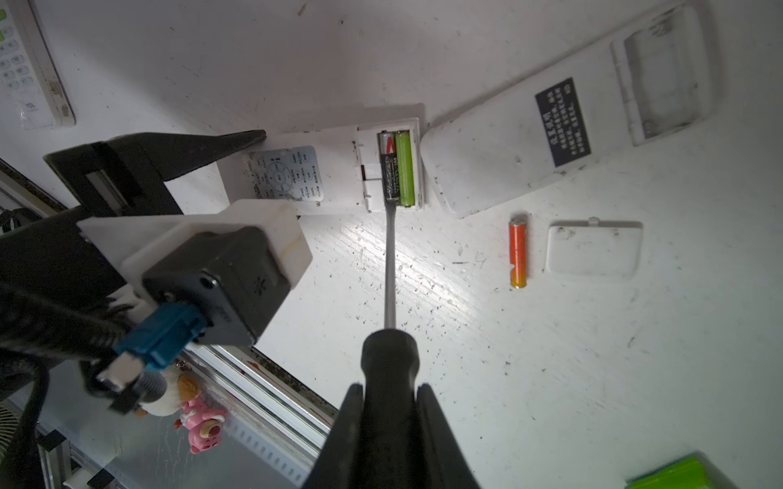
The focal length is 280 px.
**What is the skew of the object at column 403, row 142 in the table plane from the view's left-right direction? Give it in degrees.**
86 degrees.

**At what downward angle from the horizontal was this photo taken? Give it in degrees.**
64 degrees.

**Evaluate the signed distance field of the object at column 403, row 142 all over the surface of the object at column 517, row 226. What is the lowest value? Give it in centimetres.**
6.1 centimetres.

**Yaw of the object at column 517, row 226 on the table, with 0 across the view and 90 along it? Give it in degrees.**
83 degrees.

